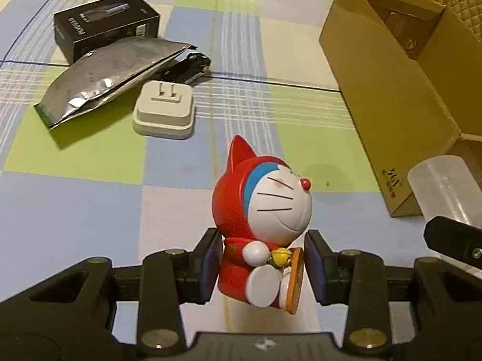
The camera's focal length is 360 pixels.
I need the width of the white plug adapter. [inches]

Around 2.5 in across.

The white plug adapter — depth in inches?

13.8 in from the camera.

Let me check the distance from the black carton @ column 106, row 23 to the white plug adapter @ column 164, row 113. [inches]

It's about 6.4 in.

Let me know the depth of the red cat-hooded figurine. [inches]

Somewhere near 5.4 in.

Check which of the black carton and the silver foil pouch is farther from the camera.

Looks like the black carton.

